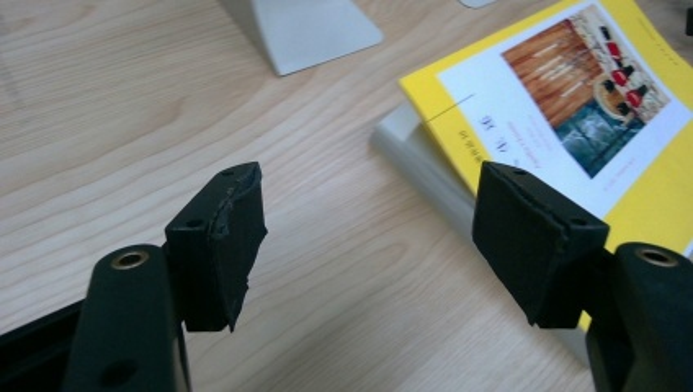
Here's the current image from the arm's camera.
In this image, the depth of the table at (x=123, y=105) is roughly 18.5 centimetres.
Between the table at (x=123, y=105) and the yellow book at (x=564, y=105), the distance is 23.8 centimetres.
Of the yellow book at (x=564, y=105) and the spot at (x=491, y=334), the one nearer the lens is the spot at (x=491, y=334).
